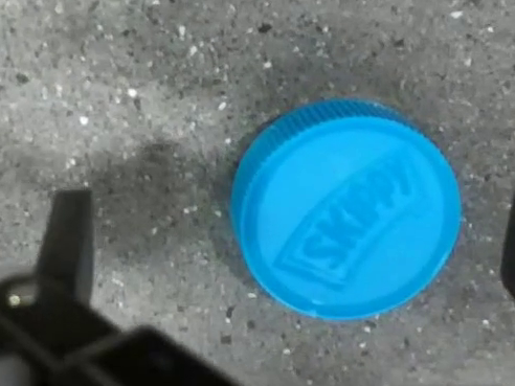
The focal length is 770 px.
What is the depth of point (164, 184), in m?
0.259
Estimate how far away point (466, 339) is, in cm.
28.4
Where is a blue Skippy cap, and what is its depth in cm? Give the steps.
Location: (343, 196)
Edge pixels: (259, 136), (425, 284)
Size in the image = sqrt((425 - 259)**2 + (284 - 136)**2) = 222 px
True size ~ 7.3 cm
Depth = focal length * true size / size in the image = 770 * 7.3 / 222 = 25.3 cm
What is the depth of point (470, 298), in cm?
27.8
